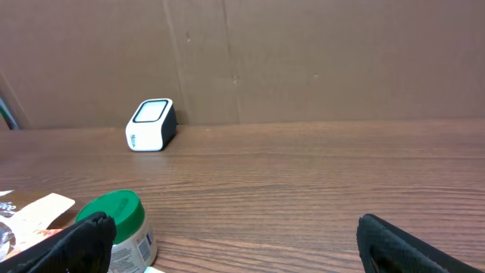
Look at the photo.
You're trying to reach the jar at pixel [133, 250]. Move left or right?
=> Left
How far forward is the jar at pixel [133, 250], measured from the fingertips along where the gripper points in cm?
=> About 11.5 centimetres
Do the fingers need to come up or go down in the wrist cam's view to aim at the jar at pixel [133, 250]?
=> Down
